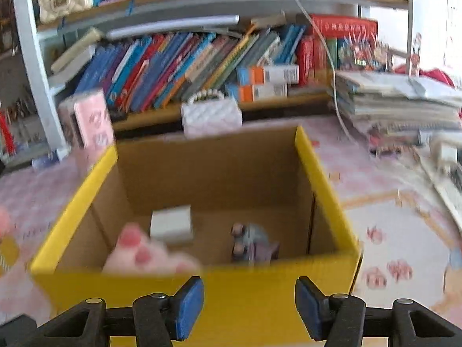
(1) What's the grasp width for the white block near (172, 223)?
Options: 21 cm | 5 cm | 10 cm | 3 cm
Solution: 5 cm
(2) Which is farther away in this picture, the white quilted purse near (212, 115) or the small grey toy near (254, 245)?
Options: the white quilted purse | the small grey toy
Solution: the white quilted purse
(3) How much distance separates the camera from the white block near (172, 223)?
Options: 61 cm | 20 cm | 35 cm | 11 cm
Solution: 35 cm
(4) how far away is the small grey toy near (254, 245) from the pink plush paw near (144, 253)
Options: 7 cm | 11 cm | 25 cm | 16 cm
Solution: 11 cm
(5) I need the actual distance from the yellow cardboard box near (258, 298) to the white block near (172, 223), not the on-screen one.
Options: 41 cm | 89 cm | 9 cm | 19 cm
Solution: 19 cm
